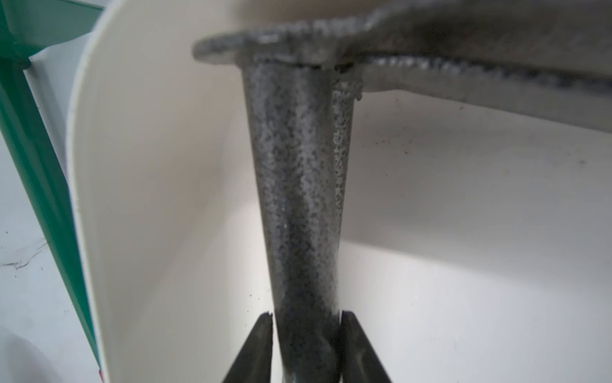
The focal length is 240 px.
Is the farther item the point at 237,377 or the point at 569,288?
the point at 569,288

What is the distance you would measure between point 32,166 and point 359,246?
228 millimetres

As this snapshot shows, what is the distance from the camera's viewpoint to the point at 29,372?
0.906 feet

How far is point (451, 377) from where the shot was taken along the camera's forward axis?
0.397 feet

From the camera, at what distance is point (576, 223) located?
0.09 meters

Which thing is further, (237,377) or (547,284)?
(547,284)

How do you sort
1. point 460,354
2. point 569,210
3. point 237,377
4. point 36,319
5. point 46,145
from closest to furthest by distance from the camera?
point 237,377
point 569,210
point 460,354
point 46,145
point 36,319

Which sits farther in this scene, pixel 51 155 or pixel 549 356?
pixel 51 155

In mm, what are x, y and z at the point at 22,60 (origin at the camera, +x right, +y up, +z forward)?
(-198, 85, 168)

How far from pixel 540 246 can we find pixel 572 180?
0.089 ft

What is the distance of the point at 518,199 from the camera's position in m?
0.10

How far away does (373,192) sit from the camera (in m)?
0.12

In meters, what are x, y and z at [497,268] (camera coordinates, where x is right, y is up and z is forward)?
(0.084, -0.031, 0.105)

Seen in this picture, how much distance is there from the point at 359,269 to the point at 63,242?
21.0 centimetres

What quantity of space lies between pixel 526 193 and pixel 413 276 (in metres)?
0.06

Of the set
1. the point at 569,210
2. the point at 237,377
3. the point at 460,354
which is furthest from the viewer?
the point at 460,354

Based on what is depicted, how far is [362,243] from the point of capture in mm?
122

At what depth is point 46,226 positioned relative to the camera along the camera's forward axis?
0.17 m

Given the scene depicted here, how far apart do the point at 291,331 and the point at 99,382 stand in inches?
11.26

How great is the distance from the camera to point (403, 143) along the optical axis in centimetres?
10.6

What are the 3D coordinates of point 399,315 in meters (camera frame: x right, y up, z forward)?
(0.047, -0.058, 0.123)

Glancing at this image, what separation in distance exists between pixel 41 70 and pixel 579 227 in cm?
32.8

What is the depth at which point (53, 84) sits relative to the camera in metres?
0.18
